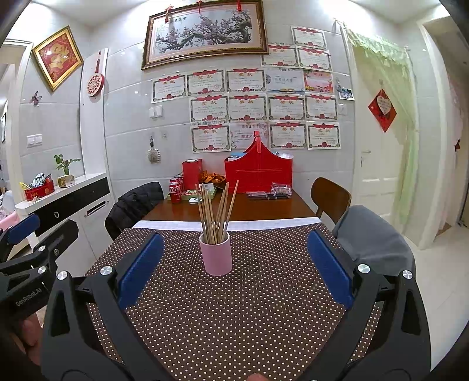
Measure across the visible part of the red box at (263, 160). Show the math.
True span ≈ 40.4 cm
Edge pixels: (224, 162), (292, 160)
Apparent span = sqrt((292 - 224)^2 + (162 - 160)^2) = 68 px
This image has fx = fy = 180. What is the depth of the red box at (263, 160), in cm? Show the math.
Distance from the camera = focal length * true span / apparent span = 180 * 40.4 / 68 = 106.9 cm
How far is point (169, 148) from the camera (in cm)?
124.7
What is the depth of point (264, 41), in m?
0.99
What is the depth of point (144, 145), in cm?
124.8
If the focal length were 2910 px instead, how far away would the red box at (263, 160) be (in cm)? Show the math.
Distance from the camera = focal length * true span / apparent span = 2910 * 40.4 / 68 = 1728.9 cm
